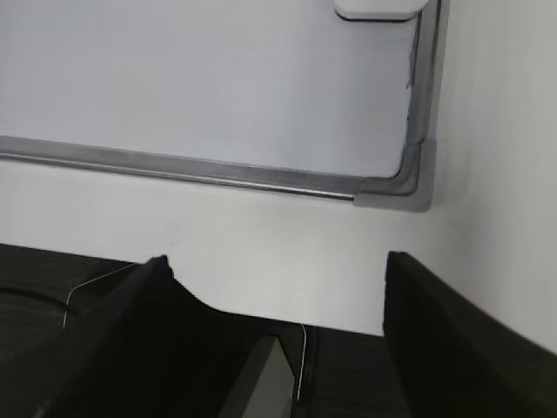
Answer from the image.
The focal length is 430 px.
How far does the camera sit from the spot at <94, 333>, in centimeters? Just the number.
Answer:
8.0
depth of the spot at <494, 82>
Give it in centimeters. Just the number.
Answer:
28.1
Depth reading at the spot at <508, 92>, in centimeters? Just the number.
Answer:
28.0
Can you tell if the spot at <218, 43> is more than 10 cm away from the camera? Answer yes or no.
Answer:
yes
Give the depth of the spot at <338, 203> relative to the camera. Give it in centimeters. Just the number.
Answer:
29.2
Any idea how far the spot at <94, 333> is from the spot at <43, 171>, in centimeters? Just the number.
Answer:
28.2
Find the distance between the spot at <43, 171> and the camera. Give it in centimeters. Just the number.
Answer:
32.0
